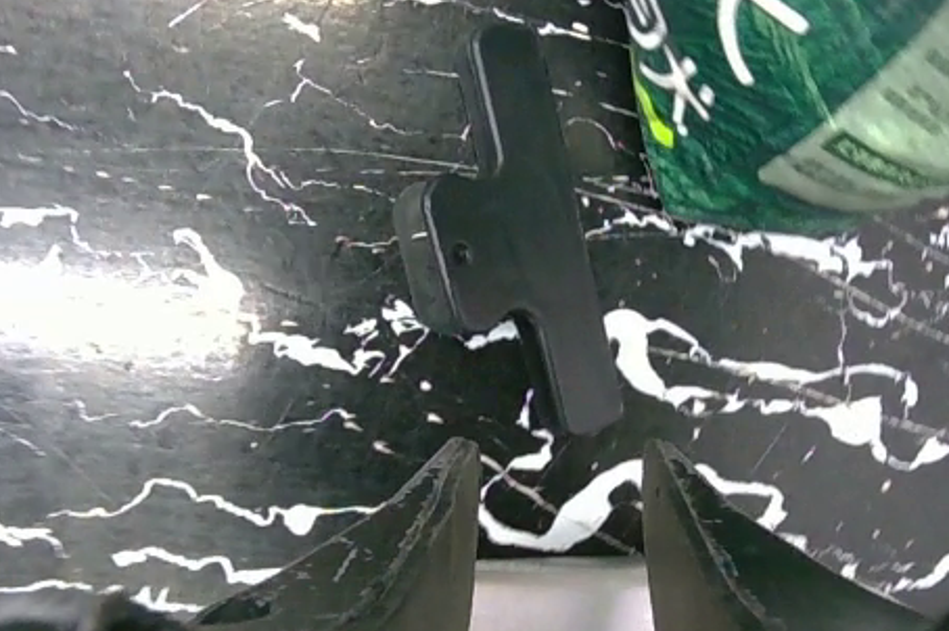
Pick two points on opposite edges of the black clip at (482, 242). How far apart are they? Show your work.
True size ≈ 4.4 cm
Edges: (405, 260), (578, 221)
Size in the image = √((578 - 405)² + (260 - 221)²) = 177 px
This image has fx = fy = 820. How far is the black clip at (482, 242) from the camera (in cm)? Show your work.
Distance = focal length · true size / size in the image = 820 · 4.4 / 177 = 20.4 cm
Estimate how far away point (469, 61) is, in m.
0.194
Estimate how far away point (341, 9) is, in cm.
18.8
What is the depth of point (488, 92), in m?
0.193
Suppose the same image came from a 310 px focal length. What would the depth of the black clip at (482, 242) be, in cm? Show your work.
Distance = focal length · true size / size in the image = 310 · 4.4 / 177 = 7.7 cm
